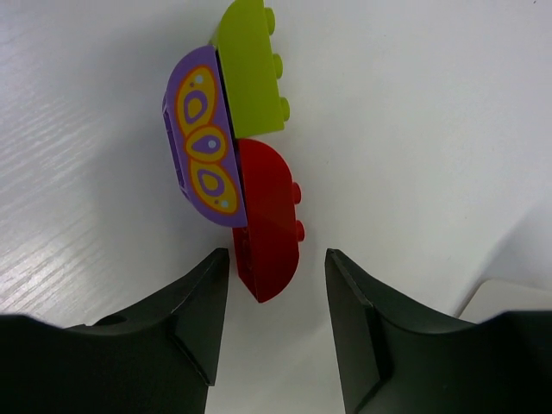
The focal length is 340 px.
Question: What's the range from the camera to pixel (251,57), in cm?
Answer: Roughly 11.4 centimeters from the viewpoint.

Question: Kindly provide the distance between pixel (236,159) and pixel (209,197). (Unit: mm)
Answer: I get 16 millimeters.

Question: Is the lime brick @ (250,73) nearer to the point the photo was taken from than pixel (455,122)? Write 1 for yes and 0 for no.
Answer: 1

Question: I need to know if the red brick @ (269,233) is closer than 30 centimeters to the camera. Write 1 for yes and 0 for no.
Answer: 1

